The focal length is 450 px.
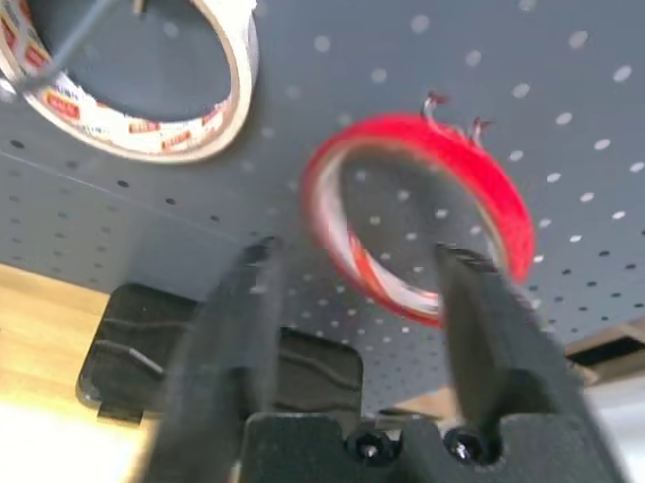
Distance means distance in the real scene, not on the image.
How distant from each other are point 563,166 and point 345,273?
0.444 ft

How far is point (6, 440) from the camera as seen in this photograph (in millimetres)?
266

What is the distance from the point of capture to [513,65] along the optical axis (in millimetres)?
167

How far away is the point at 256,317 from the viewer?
0.09 meters

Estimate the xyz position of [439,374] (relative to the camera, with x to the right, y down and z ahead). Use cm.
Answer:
(10.7, 12.1, 41.2)

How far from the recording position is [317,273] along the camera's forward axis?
0.29 metres

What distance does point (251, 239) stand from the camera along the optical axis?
26.2cm

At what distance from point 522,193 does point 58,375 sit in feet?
0.99

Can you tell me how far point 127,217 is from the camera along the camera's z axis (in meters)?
0.25

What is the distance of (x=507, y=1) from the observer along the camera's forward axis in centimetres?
14.8

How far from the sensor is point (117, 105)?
0.18m

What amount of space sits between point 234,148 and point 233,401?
14.7 cm

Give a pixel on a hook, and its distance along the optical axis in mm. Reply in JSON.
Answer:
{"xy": [429, 107], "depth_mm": 184}

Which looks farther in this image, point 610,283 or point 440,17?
point 610,283

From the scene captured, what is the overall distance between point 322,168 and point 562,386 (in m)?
0.14

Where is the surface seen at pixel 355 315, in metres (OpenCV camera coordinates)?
(0.024, 0.054, 0.329)

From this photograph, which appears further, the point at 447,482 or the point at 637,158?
the point at 637,158
